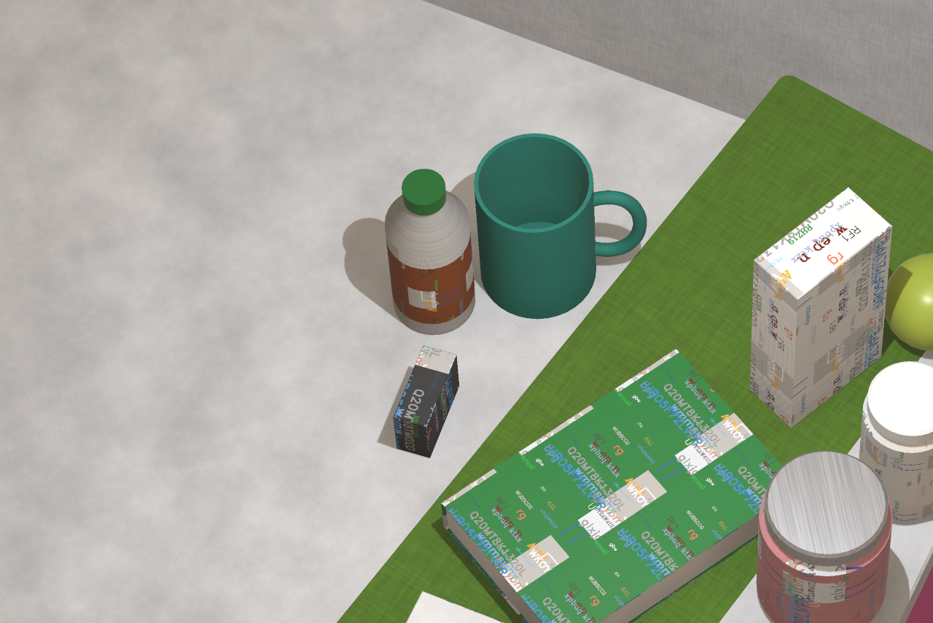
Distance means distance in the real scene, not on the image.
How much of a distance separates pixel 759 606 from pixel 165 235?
1.709ft

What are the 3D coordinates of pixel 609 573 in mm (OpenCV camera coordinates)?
(96, 176, 2663)

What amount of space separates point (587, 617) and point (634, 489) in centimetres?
10.3

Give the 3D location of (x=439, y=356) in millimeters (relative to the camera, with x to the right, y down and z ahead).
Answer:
(-18, 31, 2748)

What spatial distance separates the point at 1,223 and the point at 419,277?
0.335 metres

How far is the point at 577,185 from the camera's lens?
2786 millimetres

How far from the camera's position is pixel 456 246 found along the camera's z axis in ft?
8.949

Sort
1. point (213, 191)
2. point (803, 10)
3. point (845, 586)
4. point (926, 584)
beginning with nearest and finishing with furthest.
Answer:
1. point (845, 586)
2. point (213, 191)
3. point (803, 10)
4. point (926, 584)

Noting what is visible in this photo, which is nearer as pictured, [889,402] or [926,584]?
[889,402]

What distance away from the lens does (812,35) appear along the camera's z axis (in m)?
3.197

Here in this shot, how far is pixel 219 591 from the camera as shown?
2708mm

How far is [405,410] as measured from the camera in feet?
8.943

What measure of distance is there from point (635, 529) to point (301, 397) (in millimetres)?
269

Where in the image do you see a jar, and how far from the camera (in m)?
(824, 540), 2.574 m

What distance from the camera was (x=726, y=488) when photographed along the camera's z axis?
2.694 metres

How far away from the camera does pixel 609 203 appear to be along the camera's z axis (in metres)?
2.751

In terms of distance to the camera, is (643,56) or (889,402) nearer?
(889,402)

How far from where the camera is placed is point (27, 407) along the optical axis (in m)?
2.793

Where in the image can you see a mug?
[542,225]
